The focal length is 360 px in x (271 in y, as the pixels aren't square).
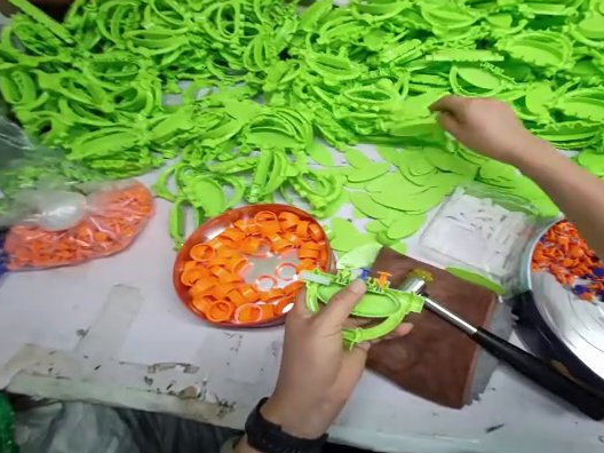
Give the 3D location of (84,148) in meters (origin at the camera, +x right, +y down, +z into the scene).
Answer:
(-0.293, -0.144, 0.519)

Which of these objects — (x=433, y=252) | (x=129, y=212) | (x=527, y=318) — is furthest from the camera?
(x=129, y=212)

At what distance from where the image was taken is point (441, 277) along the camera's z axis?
382mm

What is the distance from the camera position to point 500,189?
0.431 meters

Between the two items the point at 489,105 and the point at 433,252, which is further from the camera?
the point at 433,252

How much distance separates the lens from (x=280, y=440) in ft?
0.877

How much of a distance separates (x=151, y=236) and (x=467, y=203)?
16.16 inches

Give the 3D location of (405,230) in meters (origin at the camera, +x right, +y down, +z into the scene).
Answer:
(0.131, 0.006, 0.440)

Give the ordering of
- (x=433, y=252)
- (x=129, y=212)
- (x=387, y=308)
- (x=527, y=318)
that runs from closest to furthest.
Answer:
(x=387, y=308), (x=527, y=318), (x=433, y=252), (x=129, y=212)

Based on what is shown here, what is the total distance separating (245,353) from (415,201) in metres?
0.303

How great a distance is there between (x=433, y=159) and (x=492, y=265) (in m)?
0.211

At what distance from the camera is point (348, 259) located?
432 mm

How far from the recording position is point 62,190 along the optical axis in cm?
46.1

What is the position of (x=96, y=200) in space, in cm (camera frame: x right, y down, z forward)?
(-23.9, -4.4, 45.7)

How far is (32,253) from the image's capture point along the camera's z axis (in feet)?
1.473

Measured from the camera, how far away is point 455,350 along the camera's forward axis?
34.6 centimetres

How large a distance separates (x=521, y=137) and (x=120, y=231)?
47.1cm

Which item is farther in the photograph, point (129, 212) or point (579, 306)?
point (129, 212)

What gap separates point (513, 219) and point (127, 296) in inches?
18.85

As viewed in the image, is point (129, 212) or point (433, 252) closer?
point (433, 252)

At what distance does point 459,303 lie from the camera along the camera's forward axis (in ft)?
1.195

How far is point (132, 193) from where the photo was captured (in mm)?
491

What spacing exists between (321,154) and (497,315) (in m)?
0.349
